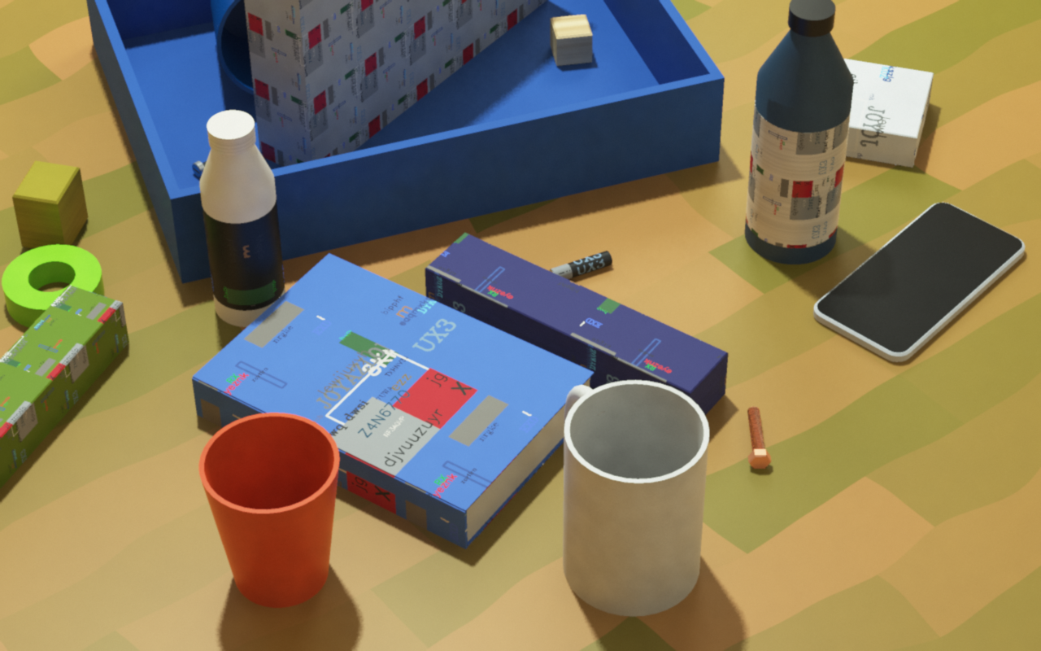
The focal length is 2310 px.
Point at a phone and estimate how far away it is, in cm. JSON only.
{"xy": [918, 281], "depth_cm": 157.6}
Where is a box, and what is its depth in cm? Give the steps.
Location: (573, 321)
Opposite edges: (428, 264), (720, 398)
Apparent span = √((720 - 428)² + (398 - 264)²) = 321 px
Actual span ≈ 21.6 cm
Distance from the camera = focal length × actual span / apparent span = 2310 × 21.6 / 321 = 155.4 cm
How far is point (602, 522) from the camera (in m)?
1.32
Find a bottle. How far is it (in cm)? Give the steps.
Location: (799, 140)
Opposite edges: (753, 127), (848, 135)
Apparent span = √((848 - 753)² + (135 - 127)²) = 95 px
Actual span ≈ 6.3 cm
Distance from the camera = focal length × actual span / apparent span = 2310 × 6.3 / 95 = 153.2 cm
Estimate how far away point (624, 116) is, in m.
1.63
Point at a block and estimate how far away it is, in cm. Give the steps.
Location: (571, 40)
Opposite edges: (569, 16), (573, 63)
Apparent span = √((573 - 569)² + (63 - 16)²) = 47 px
Actual span ≈ 3.6 cm
Distance from the camera = focal length × actual span / apparent span = 2310 × 3.6 / 47 = 176.9 cm
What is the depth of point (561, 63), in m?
1.77
